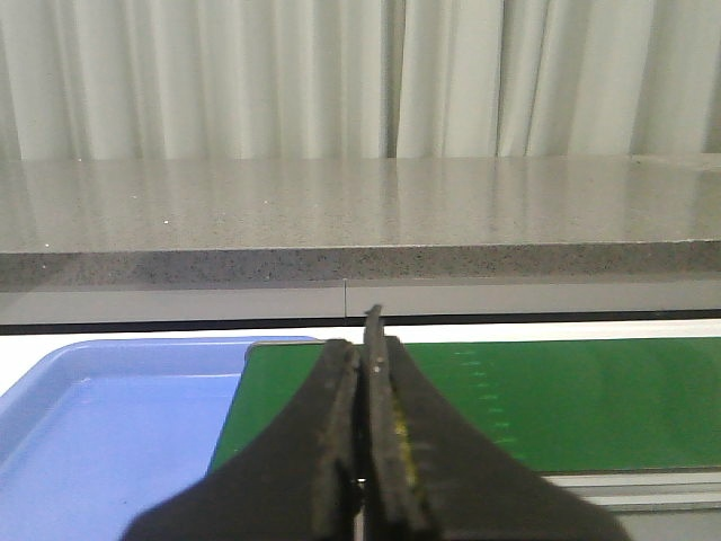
true distance the blue tray at (103, 441) to the spot at pixel (533, 160): 37.4 inches
the spot at pixel (329, 49) distance from lens: 43.6 inches
the spot at pixel (329, 49) to the spot at pixel (516, 149) straight line: 17.4 inches
relative depth the spot at pixel (516, 149) wrt the blue tray at (103, 441): 29.3 inches
how much farther the spot at pixel (221, 136) is than the spot at pixel (122, 504): 30.8 inches
